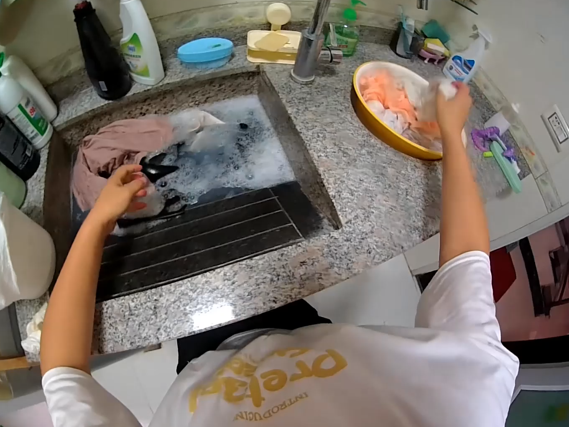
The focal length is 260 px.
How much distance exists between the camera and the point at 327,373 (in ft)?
0.703

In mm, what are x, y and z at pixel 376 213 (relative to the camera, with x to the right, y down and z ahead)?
(155, 0, 414)

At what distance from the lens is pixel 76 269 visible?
0.759ft

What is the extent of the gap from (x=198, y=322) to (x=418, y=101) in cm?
62.4

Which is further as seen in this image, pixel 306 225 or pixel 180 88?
pixel 180 88

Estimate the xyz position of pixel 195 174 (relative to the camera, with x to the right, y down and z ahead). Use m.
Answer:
(-0.181, -0.081, 0.504)

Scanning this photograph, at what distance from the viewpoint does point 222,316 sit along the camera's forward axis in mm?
317

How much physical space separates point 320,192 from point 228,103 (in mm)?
327

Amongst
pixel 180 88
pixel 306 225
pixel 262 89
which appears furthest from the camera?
pixel 262 89

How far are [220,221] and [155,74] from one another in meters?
0.330

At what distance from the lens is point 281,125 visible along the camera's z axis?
0.534 metres

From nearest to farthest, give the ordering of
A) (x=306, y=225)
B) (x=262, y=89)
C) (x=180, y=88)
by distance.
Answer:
(x=306, y=225) → (x=180, y=88) → (x=262, y=89)

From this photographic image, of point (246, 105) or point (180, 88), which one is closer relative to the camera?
point (180, 88)

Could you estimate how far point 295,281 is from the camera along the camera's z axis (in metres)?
0.352

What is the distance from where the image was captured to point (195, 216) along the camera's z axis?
0.459 m

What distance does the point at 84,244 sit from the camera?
0.252 m

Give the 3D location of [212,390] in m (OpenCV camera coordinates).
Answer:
(-0.069, 0.180, 0.209)

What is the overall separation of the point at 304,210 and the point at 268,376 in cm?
29.1

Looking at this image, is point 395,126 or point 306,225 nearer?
point 306,225

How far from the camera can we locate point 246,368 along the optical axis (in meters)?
0.270

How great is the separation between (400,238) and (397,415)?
0.311 m

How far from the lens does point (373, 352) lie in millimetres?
222

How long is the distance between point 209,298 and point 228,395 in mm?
141
